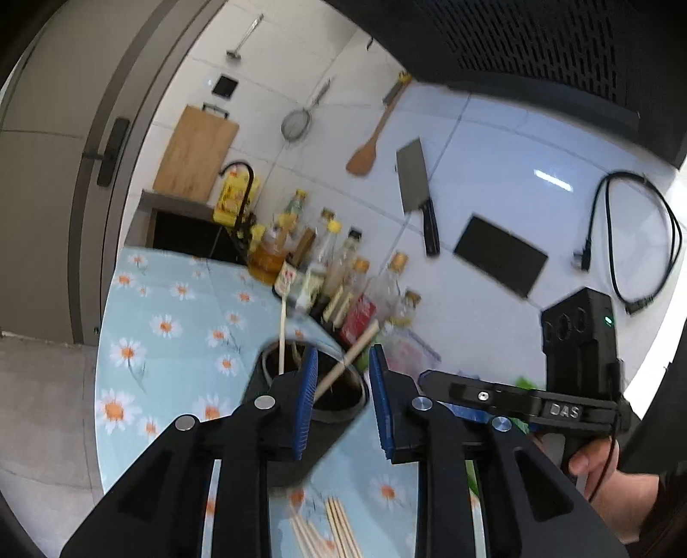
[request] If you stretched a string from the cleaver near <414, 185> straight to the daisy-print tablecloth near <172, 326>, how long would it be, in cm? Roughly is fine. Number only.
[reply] 56
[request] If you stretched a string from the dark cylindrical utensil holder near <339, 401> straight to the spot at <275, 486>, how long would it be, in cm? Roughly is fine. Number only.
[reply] 13
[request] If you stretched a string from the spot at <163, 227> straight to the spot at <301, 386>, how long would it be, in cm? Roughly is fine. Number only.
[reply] 104
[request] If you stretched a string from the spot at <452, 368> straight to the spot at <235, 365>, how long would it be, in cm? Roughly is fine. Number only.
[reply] 39
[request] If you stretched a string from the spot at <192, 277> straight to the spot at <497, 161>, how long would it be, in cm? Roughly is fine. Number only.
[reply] 71
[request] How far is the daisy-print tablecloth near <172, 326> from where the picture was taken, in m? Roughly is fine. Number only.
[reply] 0.38
